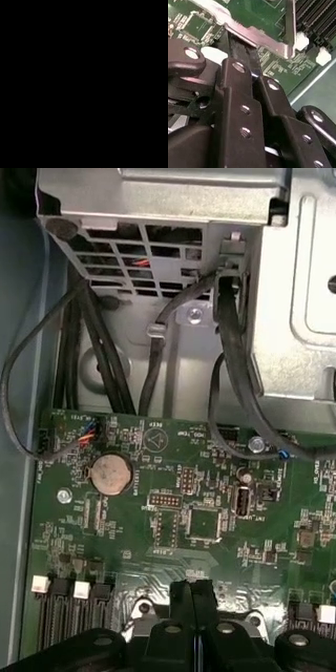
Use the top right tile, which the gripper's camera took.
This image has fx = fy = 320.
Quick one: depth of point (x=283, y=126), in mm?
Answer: I'd estimate 102 mm.
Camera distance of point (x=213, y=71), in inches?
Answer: It's 4.8 in away.
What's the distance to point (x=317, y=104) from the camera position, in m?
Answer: Depth: 0.222 m.
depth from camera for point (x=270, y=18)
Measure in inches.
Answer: Looks like 8.2 in.
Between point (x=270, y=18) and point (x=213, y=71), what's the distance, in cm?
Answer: approx 9.7 cm
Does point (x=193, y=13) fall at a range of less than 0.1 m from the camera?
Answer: No
